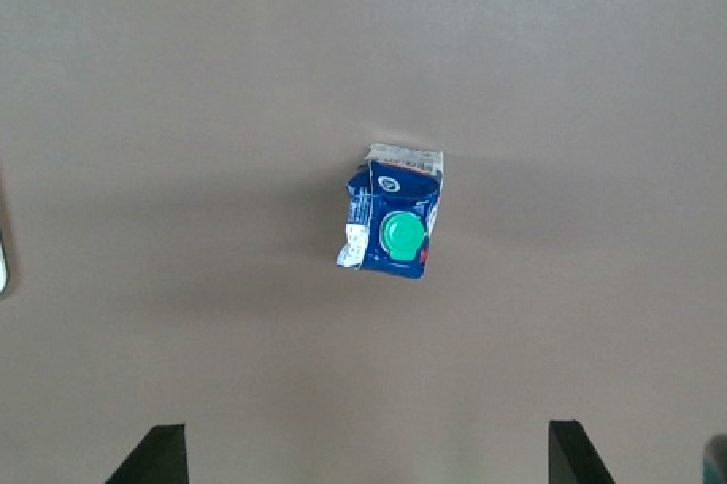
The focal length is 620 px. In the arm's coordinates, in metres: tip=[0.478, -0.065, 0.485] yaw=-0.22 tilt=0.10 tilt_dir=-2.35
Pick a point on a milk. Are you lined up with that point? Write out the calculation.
Milk: pixel (397, 235)
Where the gripper would land: (410, 212)
Error right in the picture ≈ -0.009 m
Error up in the picture ≈ -0.015 m
Picture right, in the arm's axes = (cos(yaw), sin(yaw)) = (cos(-0.22), sin(-0.22)) = (0.976, -0.218)
Picture up, in the arm's axes = (-sin(yaw), cos(yaw)) = (0.218, 0.976)
Move = error right × picture right + error up × picture up = -0.009 × (0.976, -0.218) + (-0.015) × (0.218, 0.976) = (-0.012, -0.013) m
New position = tip + move = (0.478, -0.065) + (-0.012, -0.013) = (0.466, -0.078) m
Length of the move = √((-0.012)² + (-0.013)²) = 0.018 m
Lined up (within 0.02 m)? 0.018 < 0.02, so yes
